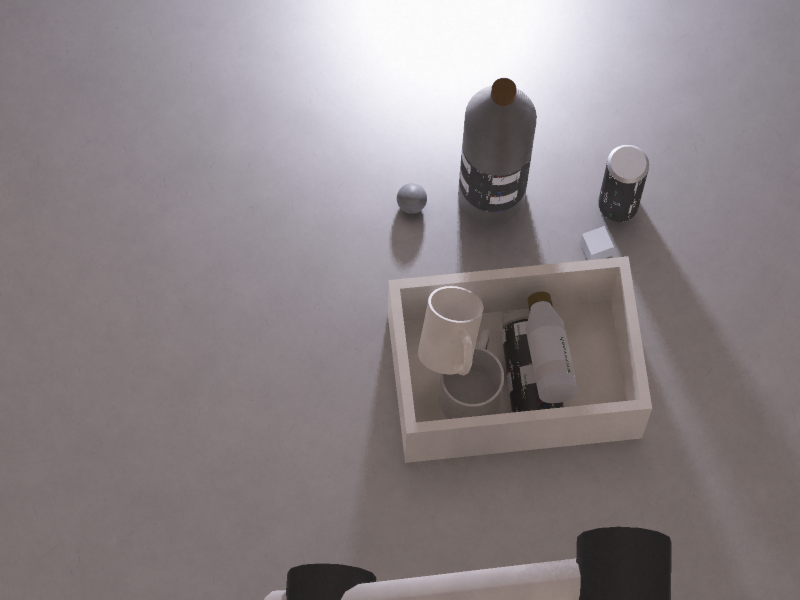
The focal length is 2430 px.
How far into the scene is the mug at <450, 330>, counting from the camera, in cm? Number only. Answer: 292
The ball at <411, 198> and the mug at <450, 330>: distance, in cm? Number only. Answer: 27
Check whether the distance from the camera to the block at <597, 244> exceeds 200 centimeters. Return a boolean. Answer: true
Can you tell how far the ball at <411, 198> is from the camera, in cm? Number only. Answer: 313
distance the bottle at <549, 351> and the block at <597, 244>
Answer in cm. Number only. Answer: 21
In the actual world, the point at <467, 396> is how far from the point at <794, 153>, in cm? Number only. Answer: 55
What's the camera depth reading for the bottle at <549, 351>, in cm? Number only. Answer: 297
